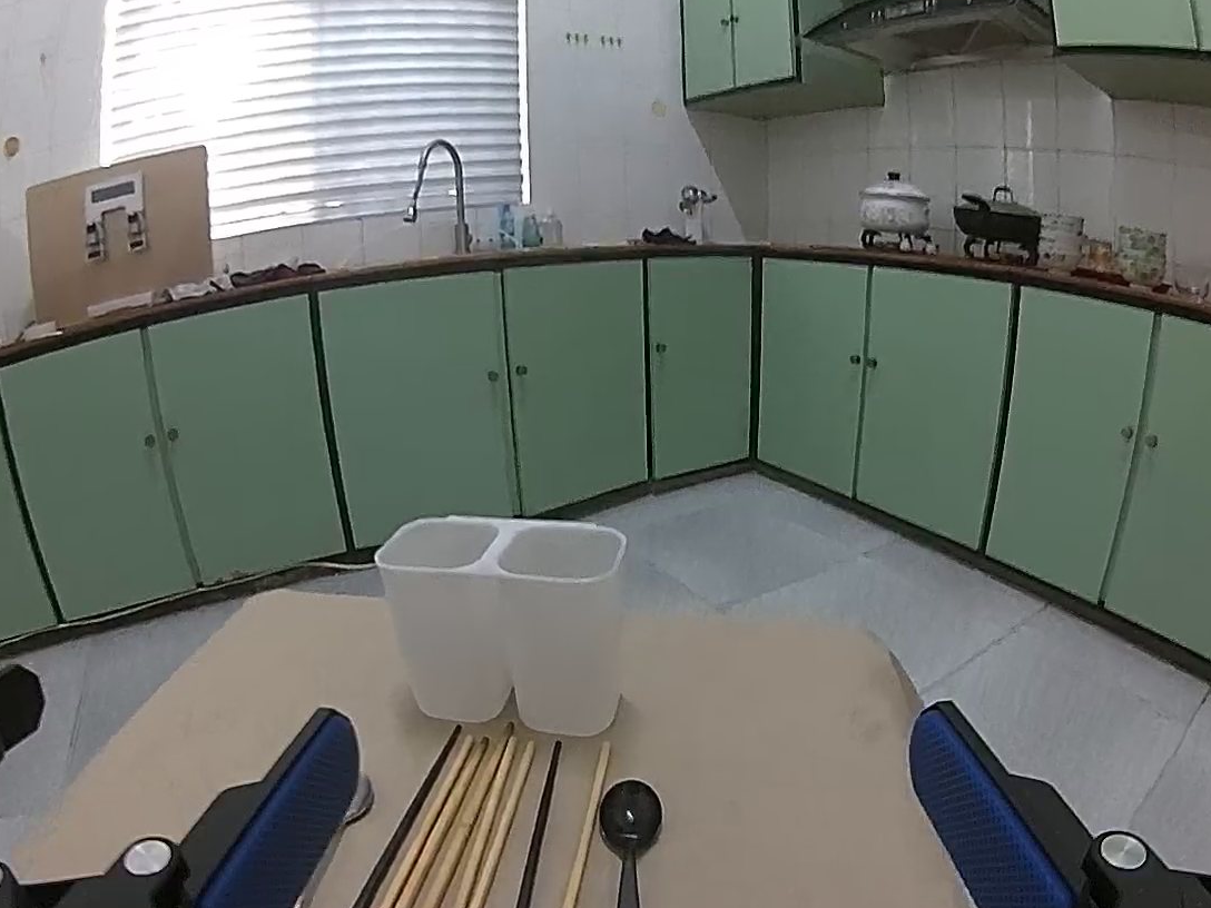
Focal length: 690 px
How much is the width of the white two-compartment holder?
A. 6.3 cm
B. 9.4 cm
C. 20.8 cm
D. 14.0 cm
Answer:
D.
What's the distance between the black spoon located at (631, 813) and the white two-compartment holder located at (501, 608)?
A. 13.8 cm
B. 2.3 cm
C. 4.2 cm
D. 7.6 cm
Answer:
A.
